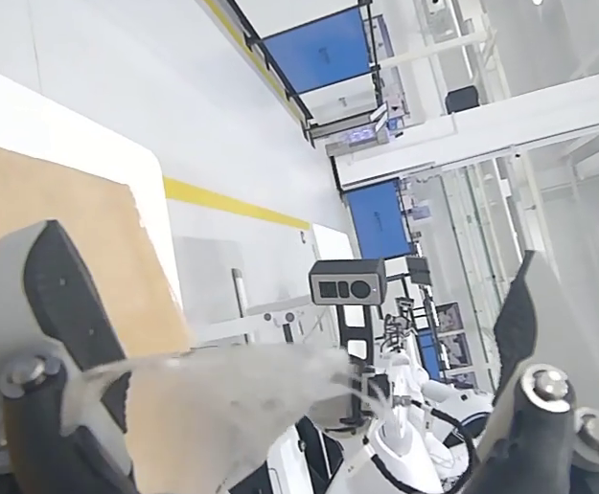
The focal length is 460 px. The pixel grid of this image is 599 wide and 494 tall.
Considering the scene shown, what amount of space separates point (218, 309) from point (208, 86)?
4.554 feet

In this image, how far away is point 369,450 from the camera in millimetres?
412

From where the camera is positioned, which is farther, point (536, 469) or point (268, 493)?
point (268, 493)

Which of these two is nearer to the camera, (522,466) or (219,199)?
(522,466)

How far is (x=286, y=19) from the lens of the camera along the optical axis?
11.943ft

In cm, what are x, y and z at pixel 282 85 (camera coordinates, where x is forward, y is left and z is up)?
(465.9, 17.2, 166.3)

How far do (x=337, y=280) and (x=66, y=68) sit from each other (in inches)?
58.69

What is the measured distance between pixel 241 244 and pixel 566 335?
272.9 cm

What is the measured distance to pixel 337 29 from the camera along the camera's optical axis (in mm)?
3870

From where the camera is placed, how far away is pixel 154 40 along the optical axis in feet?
7.187

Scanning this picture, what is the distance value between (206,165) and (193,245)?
22.04 inches

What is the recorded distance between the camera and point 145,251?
0.992ft

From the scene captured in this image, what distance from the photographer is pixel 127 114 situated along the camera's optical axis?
1.819 meters

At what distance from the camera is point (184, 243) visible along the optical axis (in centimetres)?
209.0

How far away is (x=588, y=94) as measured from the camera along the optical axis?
4895 millimetres

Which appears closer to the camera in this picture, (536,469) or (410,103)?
(536,469)

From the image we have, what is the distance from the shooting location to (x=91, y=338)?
0.100 m

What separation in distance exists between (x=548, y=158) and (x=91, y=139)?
23.243ft

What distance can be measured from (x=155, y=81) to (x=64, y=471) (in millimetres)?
2281

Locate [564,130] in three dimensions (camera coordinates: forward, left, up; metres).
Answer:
(5.074, -2.984, 1.310)

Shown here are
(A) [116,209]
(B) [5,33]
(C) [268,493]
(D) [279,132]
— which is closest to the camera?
(A) [116,209]

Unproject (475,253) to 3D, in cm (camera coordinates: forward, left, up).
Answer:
(715.8, -275.3, -9.7)

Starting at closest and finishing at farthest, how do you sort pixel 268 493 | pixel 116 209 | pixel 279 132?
pixel 116 209
pixel 268 493
pixel 279 132
